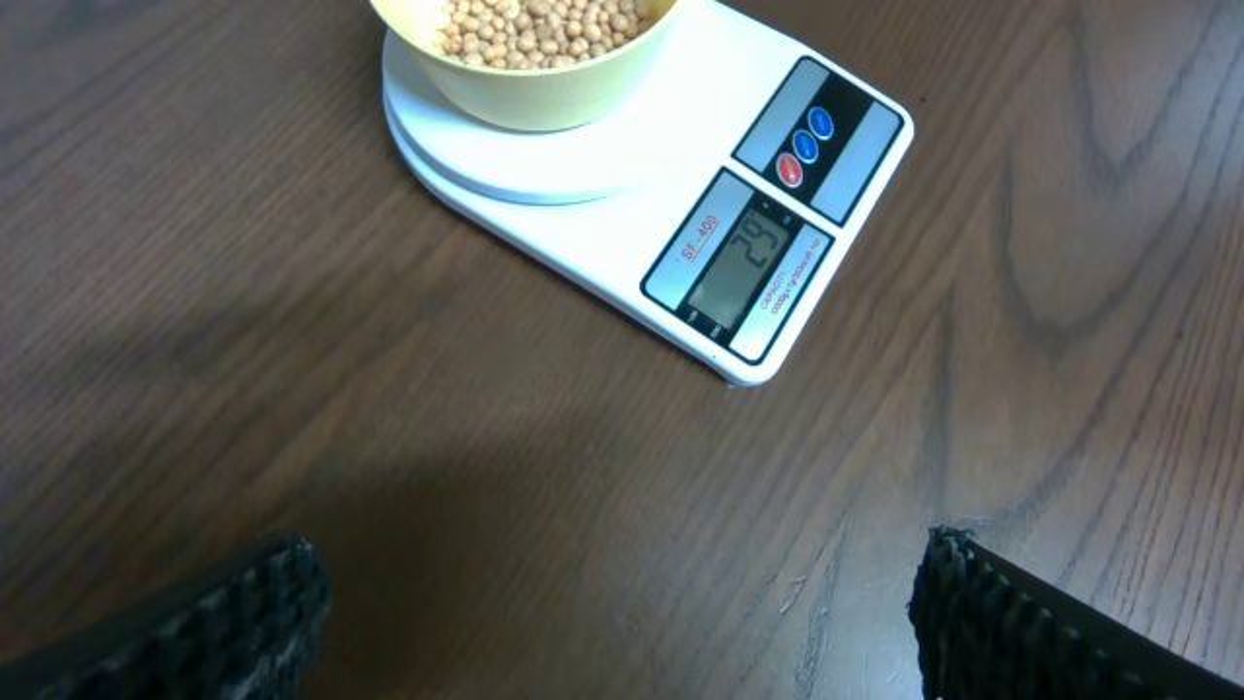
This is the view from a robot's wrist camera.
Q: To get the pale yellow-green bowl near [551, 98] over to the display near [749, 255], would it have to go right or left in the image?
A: right
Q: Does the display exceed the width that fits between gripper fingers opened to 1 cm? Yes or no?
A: yes
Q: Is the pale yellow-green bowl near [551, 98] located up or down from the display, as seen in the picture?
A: up
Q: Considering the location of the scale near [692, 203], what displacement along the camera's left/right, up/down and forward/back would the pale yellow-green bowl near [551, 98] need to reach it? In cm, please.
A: right: 5.3 cm, down: 2.7 cm, forward: 4.0 cm
